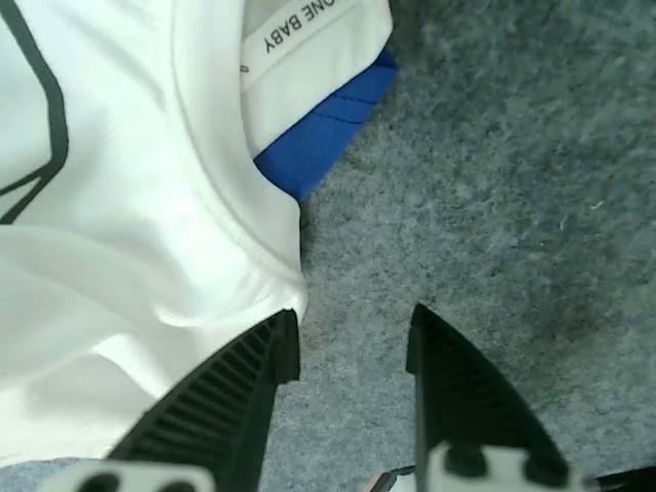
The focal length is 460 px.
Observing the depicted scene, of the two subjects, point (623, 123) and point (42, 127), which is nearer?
point (42, 127)

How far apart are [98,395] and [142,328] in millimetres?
38

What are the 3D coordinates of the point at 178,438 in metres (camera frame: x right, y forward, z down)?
(-0.027, 0.085, 0.035)

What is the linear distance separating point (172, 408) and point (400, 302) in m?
0.118

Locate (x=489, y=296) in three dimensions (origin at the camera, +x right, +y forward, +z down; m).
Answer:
(0.069, 0.195, 0.021)

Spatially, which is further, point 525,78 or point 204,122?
point 525,78

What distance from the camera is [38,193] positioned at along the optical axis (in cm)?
12.8

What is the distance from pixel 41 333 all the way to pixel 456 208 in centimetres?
13.6

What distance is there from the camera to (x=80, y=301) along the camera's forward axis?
4.58 inches

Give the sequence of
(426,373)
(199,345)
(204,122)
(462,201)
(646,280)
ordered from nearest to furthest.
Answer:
(426,373) → (204,122) → (199,345) → (462,201) → (646,280)

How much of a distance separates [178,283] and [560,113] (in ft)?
0.446

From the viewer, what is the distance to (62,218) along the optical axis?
13.1 centimetres

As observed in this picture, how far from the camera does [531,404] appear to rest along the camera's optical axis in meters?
0.235

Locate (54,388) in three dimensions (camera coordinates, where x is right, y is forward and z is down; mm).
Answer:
(-76, 130, 40)

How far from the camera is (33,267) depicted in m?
0.113

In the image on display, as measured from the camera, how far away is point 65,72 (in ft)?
0.405

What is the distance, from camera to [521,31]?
142mm

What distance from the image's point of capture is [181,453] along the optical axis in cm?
8.2

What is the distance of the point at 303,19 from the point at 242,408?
0.329 ft

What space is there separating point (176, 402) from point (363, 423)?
0.152 metres

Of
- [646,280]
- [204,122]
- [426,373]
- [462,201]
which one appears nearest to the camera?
[426,373]

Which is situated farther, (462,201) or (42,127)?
(462,201)

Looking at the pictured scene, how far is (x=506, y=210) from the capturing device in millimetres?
174
